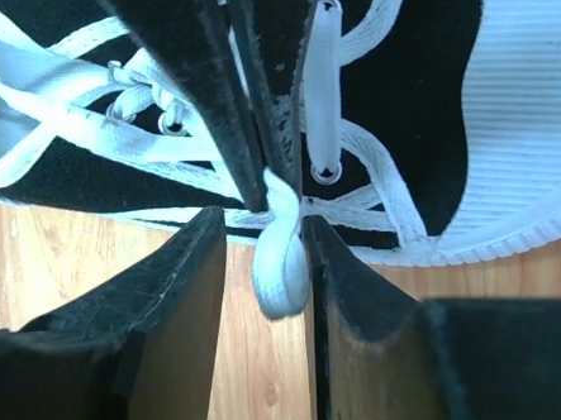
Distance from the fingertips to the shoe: 73 mm.
